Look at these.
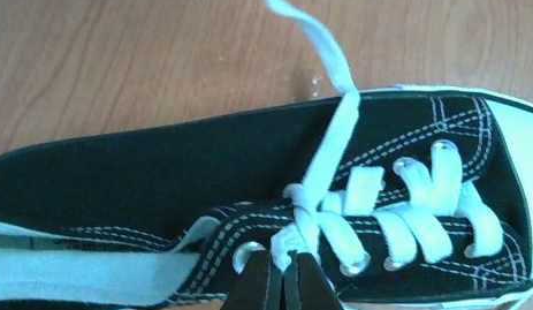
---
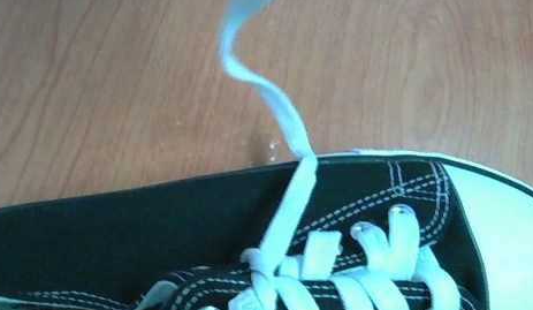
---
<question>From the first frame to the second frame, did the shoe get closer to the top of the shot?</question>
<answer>no</answer>
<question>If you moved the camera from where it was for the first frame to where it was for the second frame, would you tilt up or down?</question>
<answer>up</answer>
